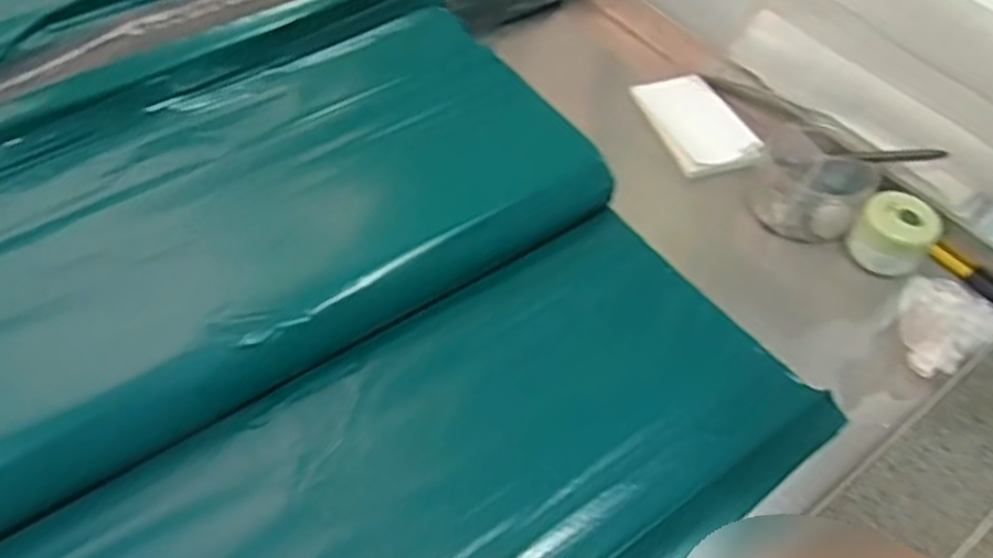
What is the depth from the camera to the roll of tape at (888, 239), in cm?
69.2
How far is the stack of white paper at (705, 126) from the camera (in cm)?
79.3
